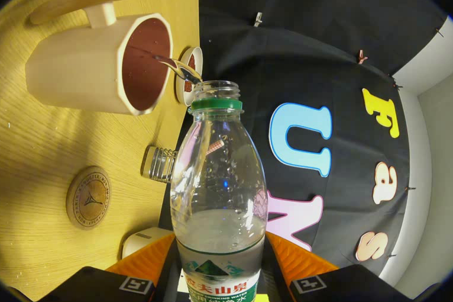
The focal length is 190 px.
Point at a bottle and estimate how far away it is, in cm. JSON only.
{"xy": [219, 195], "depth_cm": 9.8}
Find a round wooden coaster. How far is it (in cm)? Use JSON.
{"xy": [88, 196], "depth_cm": 20.2}
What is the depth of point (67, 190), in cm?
16.8
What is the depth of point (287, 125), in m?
0.718
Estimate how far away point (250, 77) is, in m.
0.770
